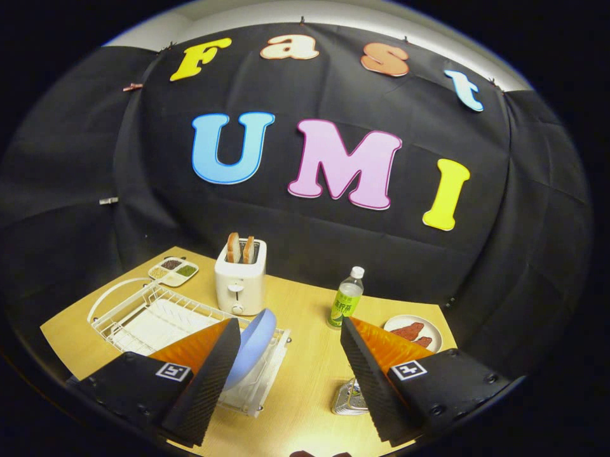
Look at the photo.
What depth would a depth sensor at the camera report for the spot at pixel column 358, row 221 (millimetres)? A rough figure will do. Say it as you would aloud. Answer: Six hundred eighty-four millimetres.
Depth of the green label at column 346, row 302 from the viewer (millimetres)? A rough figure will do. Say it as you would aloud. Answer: Four hundred forty-five millimetres.
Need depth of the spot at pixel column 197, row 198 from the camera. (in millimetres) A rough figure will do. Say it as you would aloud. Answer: Six hundred ninety-eight millimetres.
